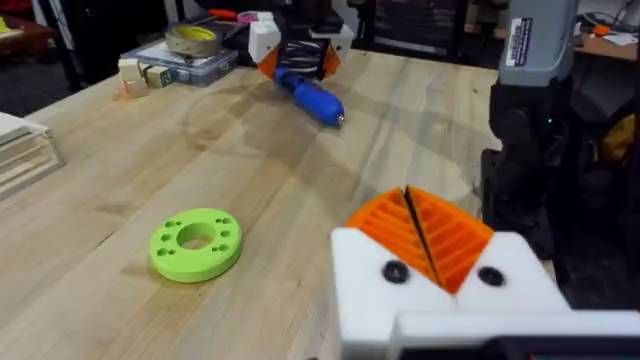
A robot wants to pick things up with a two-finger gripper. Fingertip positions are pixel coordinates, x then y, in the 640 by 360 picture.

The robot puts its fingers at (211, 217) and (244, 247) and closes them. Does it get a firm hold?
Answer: No

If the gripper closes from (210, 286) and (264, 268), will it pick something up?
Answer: No

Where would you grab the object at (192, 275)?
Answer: [[191, 244], [257, 254]]

